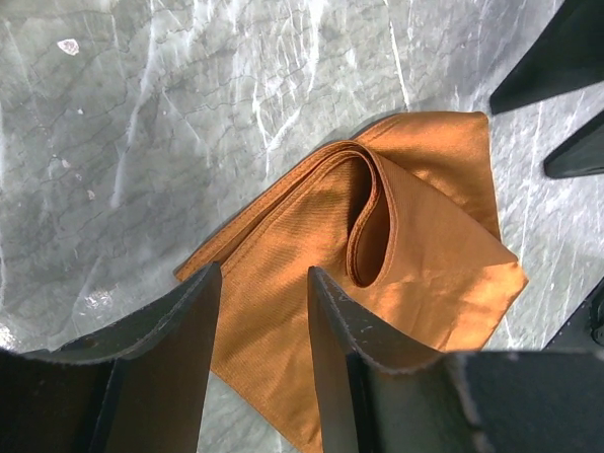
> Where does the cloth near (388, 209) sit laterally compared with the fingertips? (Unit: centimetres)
6.9 centimeters to the right.
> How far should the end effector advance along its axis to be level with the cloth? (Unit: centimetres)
Approx. 7.4 centimeters.
